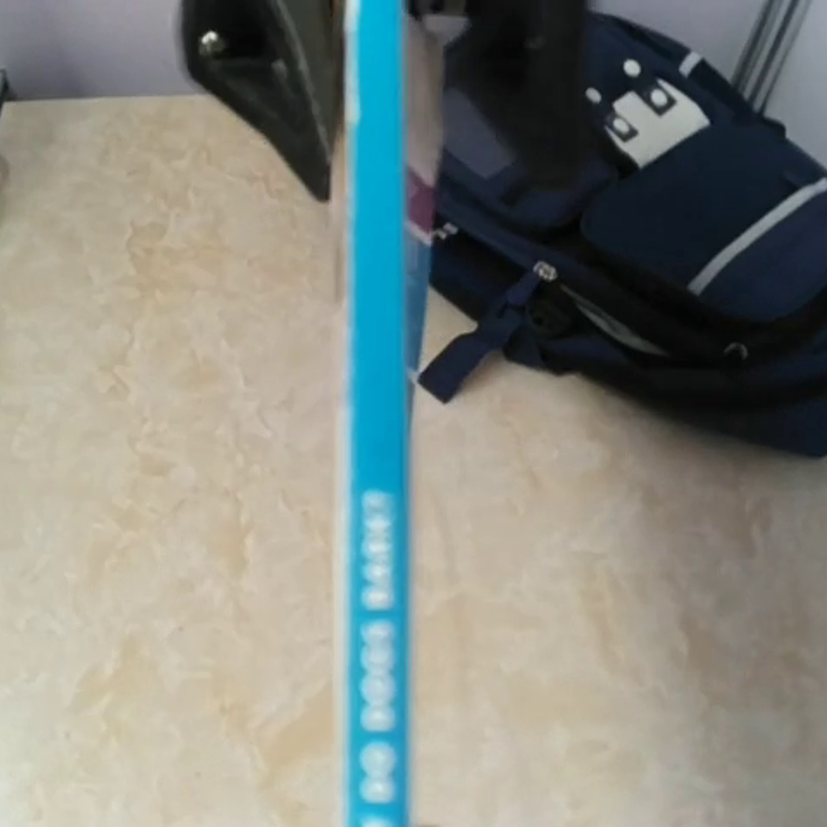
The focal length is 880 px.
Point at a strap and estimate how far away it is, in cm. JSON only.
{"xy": [447, 374], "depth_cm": 54.3}
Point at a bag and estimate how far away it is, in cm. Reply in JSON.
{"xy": [710, 276], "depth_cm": 54.8}
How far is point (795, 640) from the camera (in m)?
0.457
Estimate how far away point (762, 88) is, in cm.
81.1
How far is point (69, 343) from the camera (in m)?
0.543
